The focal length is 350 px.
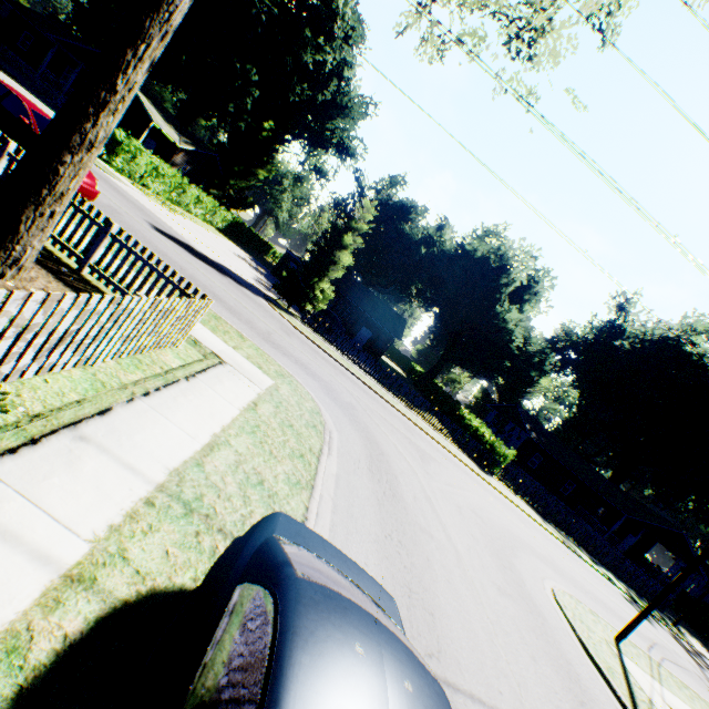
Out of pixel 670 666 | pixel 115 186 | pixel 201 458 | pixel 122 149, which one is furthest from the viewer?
pixel 122 149

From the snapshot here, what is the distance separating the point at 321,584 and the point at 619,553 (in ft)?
152

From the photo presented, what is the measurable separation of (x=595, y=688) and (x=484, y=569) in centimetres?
301

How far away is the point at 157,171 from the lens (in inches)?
1032

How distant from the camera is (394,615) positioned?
3.29m

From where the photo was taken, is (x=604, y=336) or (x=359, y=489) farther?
(x=604, y=336)

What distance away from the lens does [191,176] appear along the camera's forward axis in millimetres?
40875

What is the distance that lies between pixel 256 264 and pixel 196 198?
8.17 metres

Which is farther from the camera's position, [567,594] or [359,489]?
[567,594]

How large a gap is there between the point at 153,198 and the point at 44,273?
74.2 feet

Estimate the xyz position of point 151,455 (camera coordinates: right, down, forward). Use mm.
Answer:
(-2524, 1259, 4402)

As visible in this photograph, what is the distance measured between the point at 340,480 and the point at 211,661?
20.0ft

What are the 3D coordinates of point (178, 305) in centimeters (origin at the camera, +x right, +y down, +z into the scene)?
(-310, -87, 626)

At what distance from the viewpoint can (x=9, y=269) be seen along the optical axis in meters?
5.45

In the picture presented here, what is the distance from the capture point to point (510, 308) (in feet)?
129

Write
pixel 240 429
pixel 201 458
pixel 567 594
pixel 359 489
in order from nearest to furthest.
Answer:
pixel 201 458 → pixel 240 429 → pixel 359 489 → pixel 567 594

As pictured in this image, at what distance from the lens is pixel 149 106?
31.6 metres

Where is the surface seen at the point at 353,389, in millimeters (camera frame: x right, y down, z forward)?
(-27, 1712, 17391)

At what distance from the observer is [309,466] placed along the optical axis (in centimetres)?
706

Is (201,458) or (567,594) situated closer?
(201,458)

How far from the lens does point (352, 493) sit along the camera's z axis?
769 centimetres

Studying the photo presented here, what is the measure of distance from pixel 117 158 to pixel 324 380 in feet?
69.5

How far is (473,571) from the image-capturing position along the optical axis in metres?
8.66
